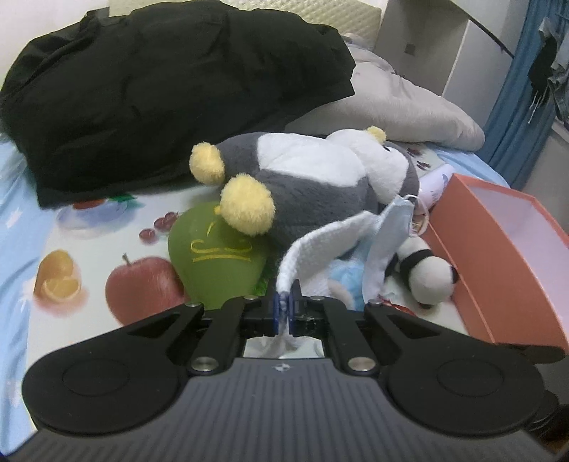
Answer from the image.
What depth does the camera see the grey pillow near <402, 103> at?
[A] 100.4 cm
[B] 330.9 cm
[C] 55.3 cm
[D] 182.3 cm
C
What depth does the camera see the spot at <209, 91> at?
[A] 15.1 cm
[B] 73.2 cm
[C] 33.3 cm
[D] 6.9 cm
C
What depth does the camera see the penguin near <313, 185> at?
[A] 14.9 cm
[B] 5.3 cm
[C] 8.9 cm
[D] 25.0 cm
D
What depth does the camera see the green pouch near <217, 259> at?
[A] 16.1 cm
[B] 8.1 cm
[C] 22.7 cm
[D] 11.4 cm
C
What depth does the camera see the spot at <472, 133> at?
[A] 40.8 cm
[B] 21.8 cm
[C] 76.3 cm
C
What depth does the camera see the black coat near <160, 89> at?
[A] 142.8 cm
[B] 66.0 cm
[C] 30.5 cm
C
